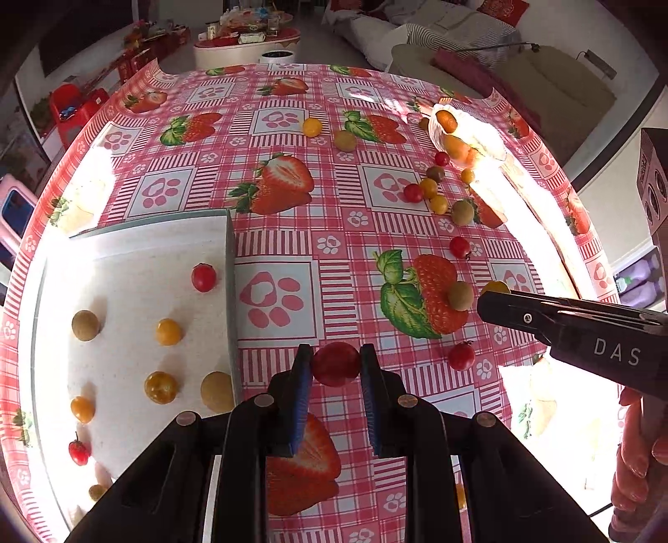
Which is closer: the white tray at (125, 246), the red cherry tomato at (336, 364)?
(A) the red cherry tomato
(B) the white tray
-> A
Does the spot at pixel (150, 284) fall at a range of less than 7 cm from the camera?
(A) No
(B) Yes
-> A
How far off is the spot at pixel (407, 304) from whoever took this picture?
(A) 36.1 cm
(B) 20.6 cm
-> B
how far the white tray at (125, 246) from the red cherry tomato at (336, 364)
(A) 3.1 cm
(B) 11.2 cm
(C) 21.2 cm
(D) 5.9 cm
-> C
Work out how far the spot at pixel (122, 263) is from the camera's viewpoint.
(A) 26.3 cm
(B) 17.2 cm
-> B
Check which of the spot at pixel (519, 413) and the spot at pixel (519, 244) is farther from the camera.
(A) the spot at pixel (519, 244)
(B) the spot at pixel (519, 413)
-> A
